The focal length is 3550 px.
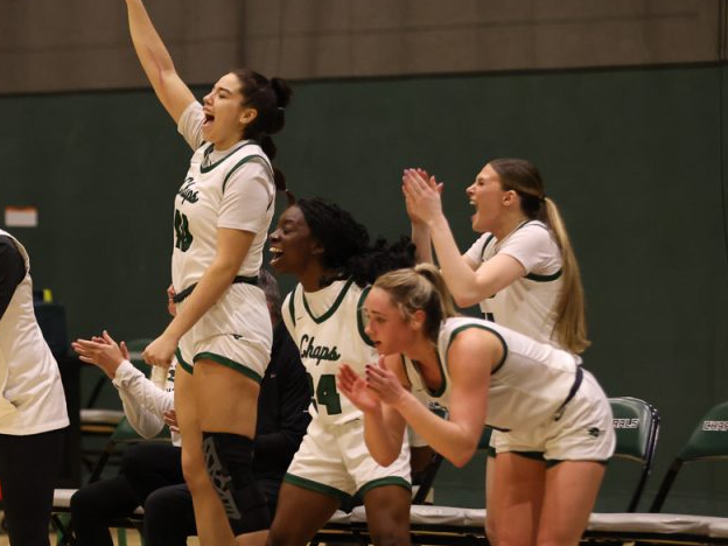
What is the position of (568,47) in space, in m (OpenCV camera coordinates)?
(1.25, -1.38, 21.79)

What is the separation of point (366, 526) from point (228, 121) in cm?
166

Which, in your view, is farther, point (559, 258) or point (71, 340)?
point (71, 340)

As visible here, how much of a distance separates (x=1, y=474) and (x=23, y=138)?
562 inches

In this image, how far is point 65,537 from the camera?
45.7ft

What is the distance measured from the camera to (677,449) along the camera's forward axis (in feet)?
70.0

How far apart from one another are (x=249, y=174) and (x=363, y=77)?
37.8 feet

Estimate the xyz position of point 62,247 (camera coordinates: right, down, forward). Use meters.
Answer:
(-2.12, -0.18, 24.93)

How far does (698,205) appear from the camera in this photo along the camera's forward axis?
21188 mm

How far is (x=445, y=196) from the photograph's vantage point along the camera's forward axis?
2239cm

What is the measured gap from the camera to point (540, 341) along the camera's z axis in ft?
37.3

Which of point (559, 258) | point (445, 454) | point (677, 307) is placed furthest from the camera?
point (677, 307)

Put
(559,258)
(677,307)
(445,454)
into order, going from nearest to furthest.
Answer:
(445,454), (559,258), (677,307)

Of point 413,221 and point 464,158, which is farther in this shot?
point 464,158

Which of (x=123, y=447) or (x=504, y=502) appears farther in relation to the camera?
(x=123, y=447)

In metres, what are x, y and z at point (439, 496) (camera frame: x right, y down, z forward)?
(0.48, 1.43, 22.76)

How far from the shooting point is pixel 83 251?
24798 millimetres

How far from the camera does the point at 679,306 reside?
21.4 m

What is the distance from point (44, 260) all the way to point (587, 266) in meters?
4.82

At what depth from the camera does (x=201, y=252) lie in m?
11.8

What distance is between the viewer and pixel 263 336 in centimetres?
1177

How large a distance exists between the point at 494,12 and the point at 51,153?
4.14 m

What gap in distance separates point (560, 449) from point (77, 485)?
11.8 meters
